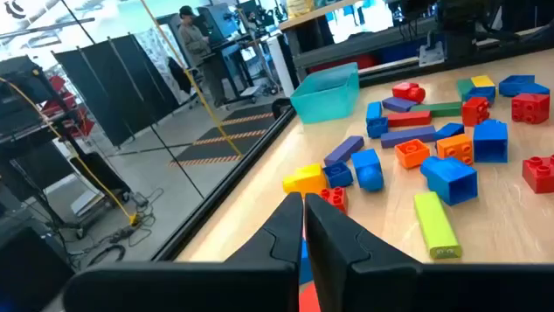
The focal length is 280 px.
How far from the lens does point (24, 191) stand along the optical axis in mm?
2420

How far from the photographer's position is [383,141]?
0.42 m

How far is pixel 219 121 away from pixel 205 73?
81.8 centimetres

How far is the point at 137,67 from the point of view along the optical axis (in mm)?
4930

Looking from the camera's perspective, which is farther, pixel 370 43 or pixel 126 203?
pixel 126 203

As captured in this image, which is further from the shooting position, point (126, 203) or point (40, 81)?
point (126, 203)

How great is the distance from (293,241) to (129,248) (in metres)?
2.34

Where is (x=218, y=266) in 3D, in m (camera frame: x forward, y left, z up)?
(0.035, 0.007, -0.014)

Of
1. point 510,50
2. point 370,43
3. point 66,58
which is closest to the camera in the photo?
point 510,50

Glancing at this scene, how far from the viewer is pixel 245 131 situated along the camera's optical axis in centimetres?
341.9

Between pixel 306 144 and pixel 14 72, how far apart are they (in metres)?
2.78

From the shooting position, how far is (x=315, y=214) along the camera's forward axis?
3.49 inches

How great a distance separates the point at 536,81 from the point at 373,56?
1896 mm

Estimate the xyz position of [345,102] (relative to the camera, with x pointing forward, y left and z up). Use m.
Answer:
(0.568, -0.138, 0.107)

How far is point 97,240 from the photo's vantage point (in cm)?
230.8

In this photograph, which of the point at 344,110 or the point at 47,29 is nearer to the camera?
the point at 344,110

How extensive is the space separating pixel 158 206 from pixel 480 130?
256.4 centimetres

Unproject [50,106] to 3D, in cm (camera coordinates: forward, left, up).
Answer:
(243.2, 195.5, 43.0)

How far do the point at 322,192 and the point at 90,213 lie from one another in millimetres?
2973

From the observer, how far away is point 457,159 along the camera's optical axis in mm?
298

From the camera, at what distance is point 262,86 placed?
14.936ft

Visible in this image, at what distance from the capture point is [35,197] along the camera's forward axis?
2473mm

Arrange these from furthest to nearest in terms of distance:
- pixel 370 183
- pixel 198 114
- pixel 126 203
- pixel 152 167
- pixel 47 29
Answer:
pixel 198 114
pixel 47 29
pixel 152 167
pixel 126 203
pixel 370 183
